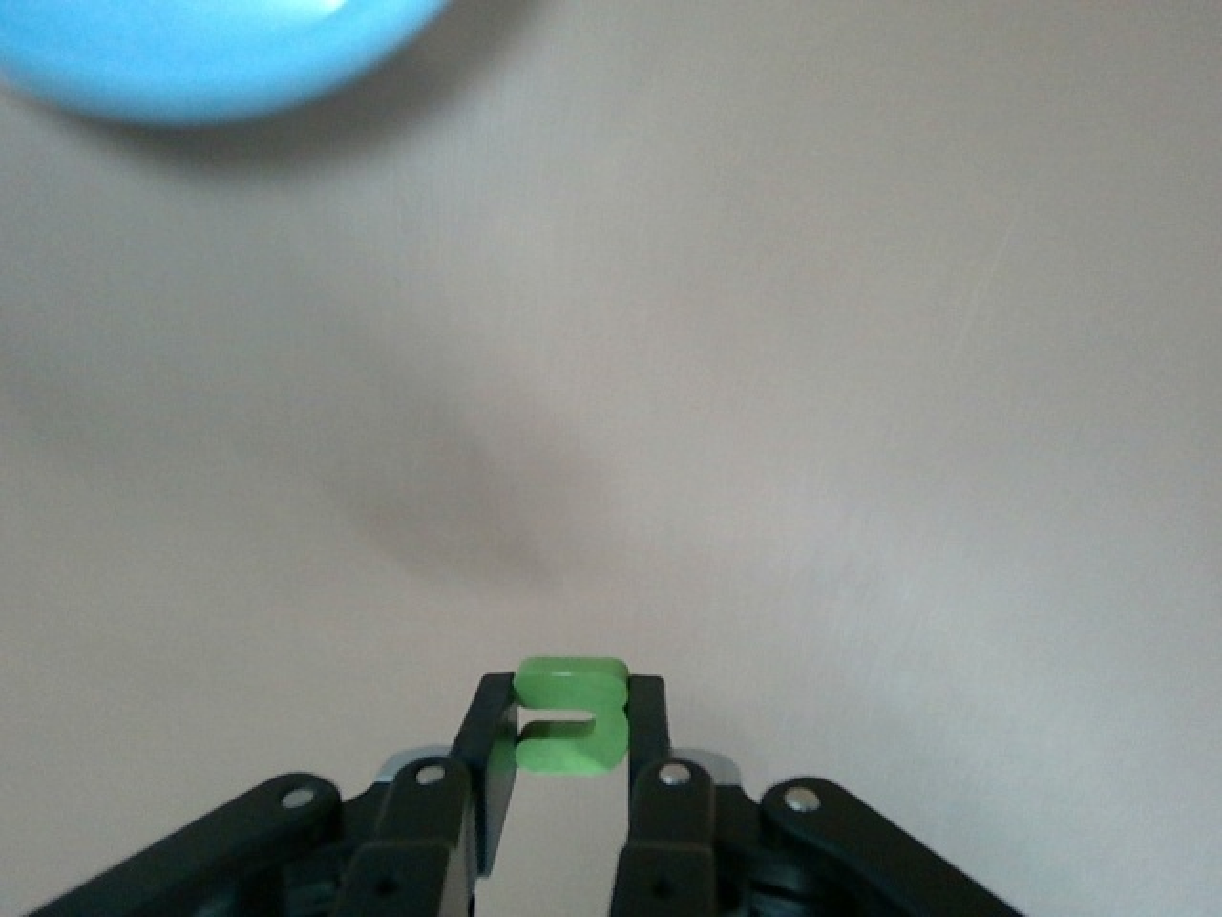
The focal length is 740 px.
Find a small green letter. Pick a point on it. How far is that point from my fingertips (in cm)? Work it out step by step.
Where the fingertips would meet: at (570, 746), depth ~ 16.4 cm
Small green letter: at (571, 686), depth ~ 15.0 cm
Forward = object depth - fingertip depth = 15.0 - 16.4 = -1.4 cm
Right of the fingertips ~ 0.1 cm
Down from the fingertips ~ -1.8 cm
Total distance = sqrt(forward**2 + right**2 + down**2) = sqrt((-1.4)**2 + 0.1**2 + (-1.8)**2) = 2.3 cm
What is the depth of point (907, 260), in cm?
21.8
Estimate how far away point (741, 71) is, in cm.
21.0
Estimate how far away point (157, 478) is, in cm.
21.9
